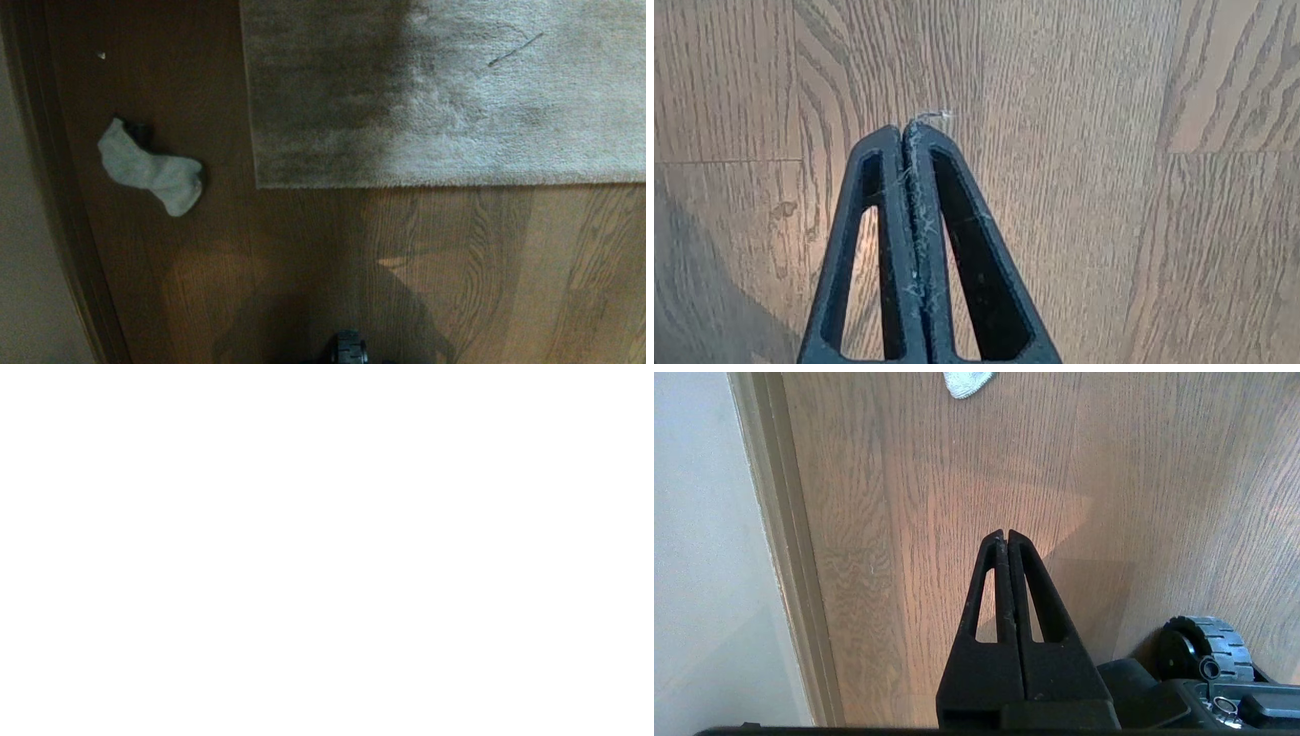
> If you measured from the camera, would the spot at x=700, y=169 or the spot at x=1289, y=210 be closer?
spot at x=700, y=169
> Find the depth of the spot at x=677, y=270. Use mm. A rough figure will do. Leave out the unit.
488
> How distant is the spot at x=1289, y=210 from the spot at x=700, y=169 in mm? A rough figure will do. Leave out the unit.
426
